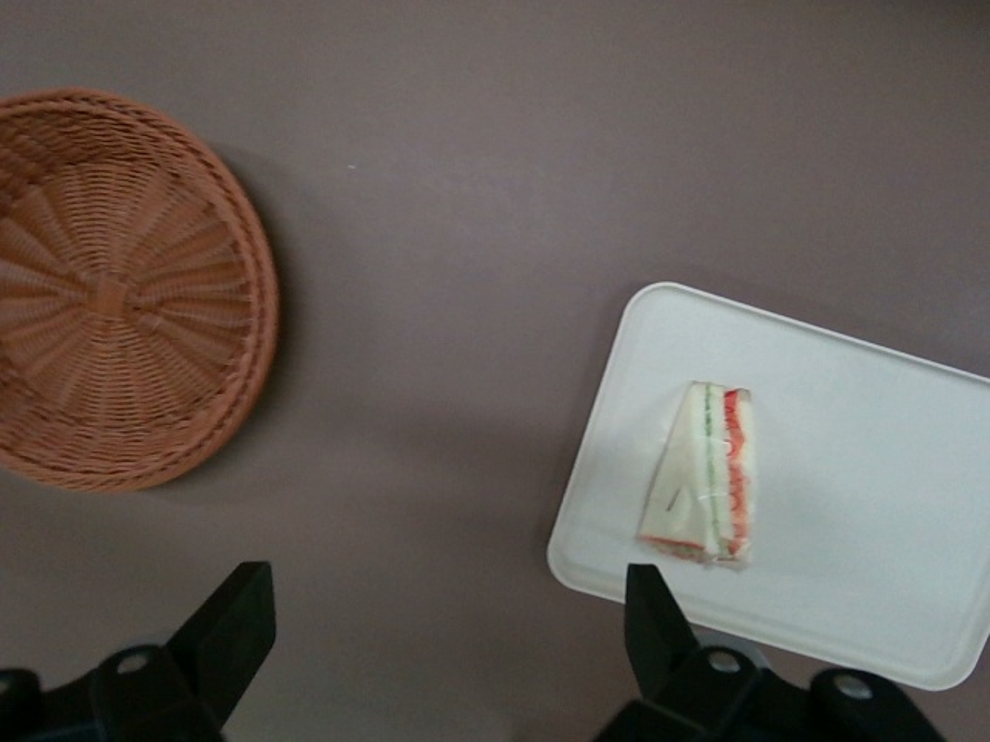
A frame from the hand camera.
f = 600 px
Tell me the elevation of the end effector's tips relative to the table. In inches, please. 13.0 inches
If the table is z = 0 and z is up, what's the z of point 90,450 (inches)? 1.2 inches
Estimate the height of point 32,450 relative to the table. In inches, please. 1.7 inches
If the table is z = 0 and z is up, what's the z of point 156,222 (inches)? 0.6 inches
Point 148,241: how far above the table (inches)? 0.6 inches
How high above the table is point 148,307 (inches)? 0.6 inches
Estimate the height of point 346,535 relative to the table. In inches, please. 0.0 inches
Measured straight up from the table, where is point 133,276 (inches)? 0.6 inches
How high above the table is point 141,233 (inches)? 0.6 inches
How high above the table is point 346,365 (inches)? 0.0 inches
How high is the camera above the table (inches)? 19.2 inches
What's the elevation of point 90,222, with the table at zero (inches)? 0.6 inches
